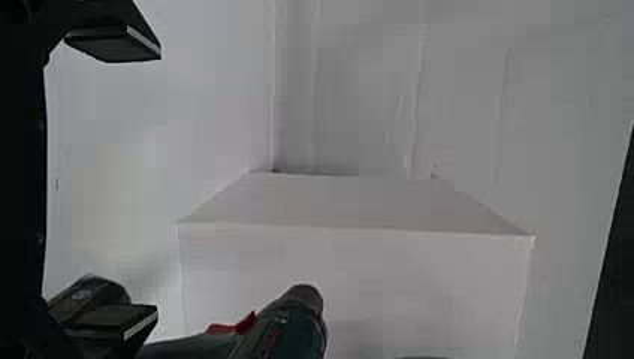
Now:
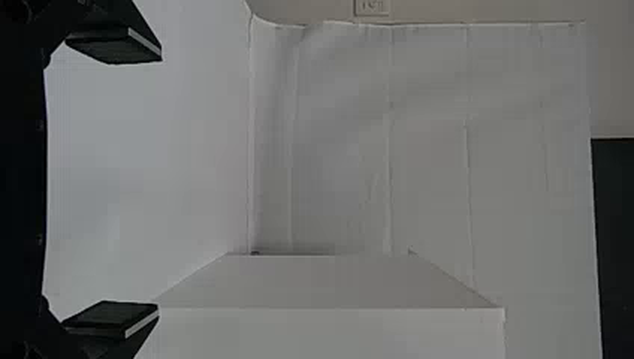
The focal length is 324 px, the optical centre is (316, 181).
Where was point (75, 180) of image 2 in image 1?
[103, 93]
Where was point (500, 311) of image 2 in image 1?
[530, 239]
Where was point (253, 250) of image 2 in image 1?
[274, 167]
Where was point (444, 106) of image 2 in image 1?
[487, 18]
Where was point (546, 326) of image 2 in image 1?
[553, 251]
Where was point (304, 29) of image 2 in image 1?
out of view
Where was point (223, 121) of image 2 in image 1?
[243, 30]
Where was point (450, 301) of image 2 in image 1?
[479, 228]
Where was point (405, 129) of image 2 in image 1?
[439, 44]
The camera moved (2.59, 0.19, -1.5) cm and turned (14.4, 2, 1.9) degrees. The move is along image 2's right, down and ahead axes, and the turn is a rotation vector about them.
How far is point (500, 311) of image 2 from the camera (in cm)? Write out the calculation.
Same point in image 1: (530, 239)
Lens distortion: small
With the camera's turn undone = (530, 239) rotated by (-14.4, -2, -1.9) degrees = (533, 319)
Parallax in x = 533 − 500 = 33 px
Pixels from centre = 533 − 316 = 217 px
Depth = (focal length × move right − pixels from centre × move ahead) / parallax = (324 × 2.59 − 217 × (-1.5)) / 33 = (839.16 − (-325.5)) / 33 = 1164.66 / 33 = 35.3 cm
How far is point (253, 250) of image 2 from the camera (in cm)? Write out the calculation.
Same point in image 1: (274, 167)
Lens distortion: small
With the camera's turn undone = (274, 167) rotated by (-14.4, -2, -1.9) degrees = (262, 251)
Parallax in x = 262 − 253 = 9 px, too small to triangulate
Estimated depth ≈ 92.5 cm
